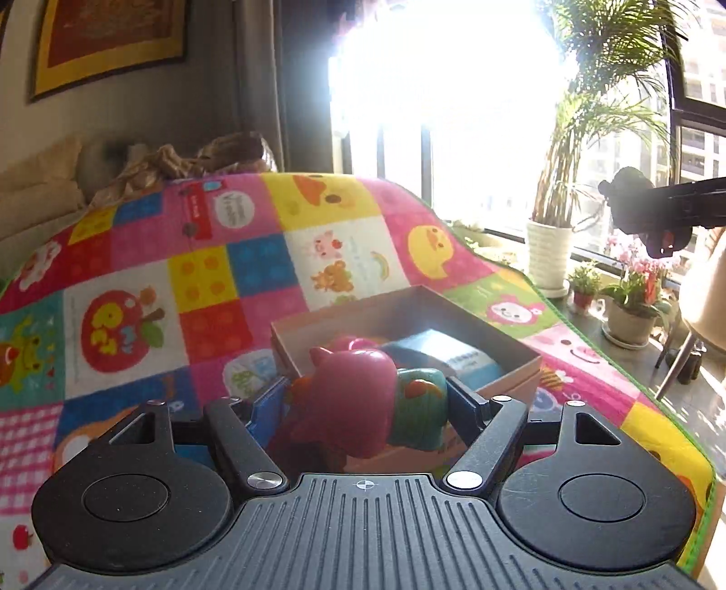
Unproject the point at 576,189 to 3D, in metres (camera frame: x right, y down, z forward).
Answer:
(1.109, -0.580, 1.464)

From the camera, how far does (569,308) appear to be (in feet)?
5.280

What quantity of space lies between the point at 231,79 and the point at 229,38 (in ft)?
0.460

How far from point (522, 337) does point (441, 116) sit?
251.5cm

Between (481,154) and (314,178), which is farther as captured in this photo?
(481,154)

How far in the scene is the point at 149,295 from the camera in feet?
1.449

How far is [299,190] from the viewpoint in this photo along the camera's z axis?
2.020 ft

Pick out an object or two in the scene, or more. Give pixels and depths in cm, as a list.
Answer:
- open cardboard box (529, 359): 29.1 cm
- blue-and-white packet (454, 354): 29.9 cm
- pink pig toy (350, 400): 12.1 cm
- patchwork play mat (218, 272): 49.9 cm

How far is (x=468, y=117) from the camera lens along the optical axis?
7.331ft

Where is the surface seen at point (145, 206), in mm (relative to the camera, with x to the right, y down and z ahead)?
(-401, -170, 510)

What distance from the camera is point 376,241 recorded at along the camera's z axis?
63.0 cm

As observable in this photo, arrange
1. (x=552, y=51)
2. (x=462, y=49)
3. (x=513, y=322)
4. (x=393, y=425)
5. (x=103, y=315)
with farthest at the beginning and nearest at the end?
(x=462, y=49) > (x=552, y=51) > (x=513, y=322) > (x=103, y=315) > (x=393, y=425)

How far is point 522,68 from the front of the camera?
5.506 ft

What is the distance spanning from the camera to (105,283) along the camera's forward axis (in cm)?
41.9

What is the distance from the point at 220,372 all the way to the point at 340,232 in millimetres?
334

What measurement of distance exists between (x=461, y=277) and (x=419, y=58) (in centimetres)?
257.0

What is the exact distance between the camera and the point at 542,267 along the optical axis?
165.4 cm

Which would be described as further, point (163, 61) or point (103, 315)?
point (163, 61)
